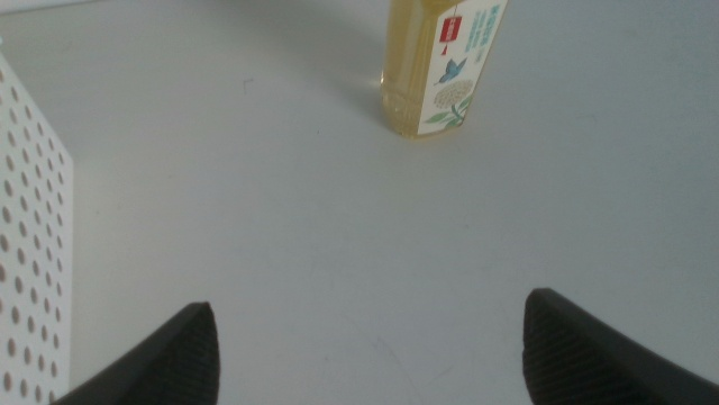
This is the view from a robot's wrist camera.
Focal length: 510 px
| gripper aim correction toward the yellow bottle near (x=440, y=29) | Right 41 millimetres / up 61 millimetres. |
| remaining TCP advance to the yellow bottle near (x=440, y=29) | 192 millimetres. |
